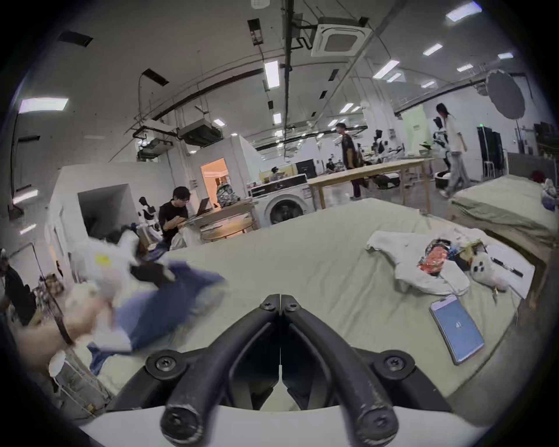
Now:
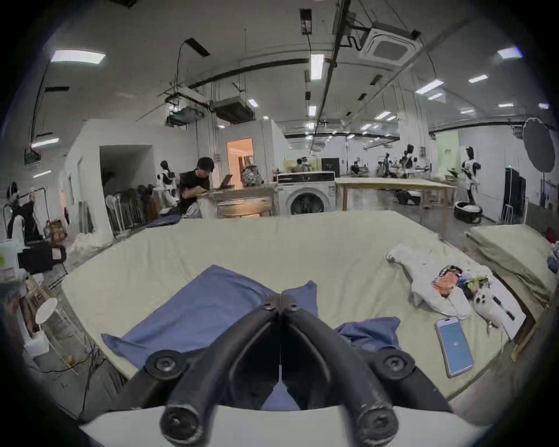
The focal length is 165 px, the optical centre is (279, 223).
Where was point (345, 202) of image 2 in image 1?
[322, 201]
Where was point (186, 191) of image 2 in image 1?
[166, 223]
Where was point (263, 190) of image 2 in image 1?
[241, 207]
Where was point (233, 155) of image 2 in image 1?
[208, 178]
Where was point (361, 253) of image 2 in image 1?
[339, 249]
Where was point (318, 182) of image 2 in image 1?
[291, 187]
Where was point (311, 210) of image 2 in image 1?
[292, 216]
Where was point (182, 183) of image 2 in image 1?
[161, 216]
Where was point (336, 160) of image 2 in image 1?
[310, 161]
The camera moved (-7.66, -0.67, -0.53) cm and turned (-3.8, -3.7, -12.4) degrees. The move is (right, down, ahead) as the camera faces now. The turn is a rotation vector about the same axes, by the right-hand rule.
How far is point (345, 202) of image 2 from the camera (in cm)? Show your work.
Same point in image 1: (322, 201)
Lens distortion: small
With the camera's turn undone = (322, 201) rotated by (3.8, 3.7, 12.4) degrees = (339, 201)
Disparity in x = 339 - 345 = -6 px, too small to triangulate
Depth by eye ≈ 168.0 cm
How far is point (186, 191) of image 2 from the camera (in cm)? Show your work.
Same point in image 1: (166, 223)
Lens distortion: too large to triangulate
Depth by eye ≈ 179.9 cm
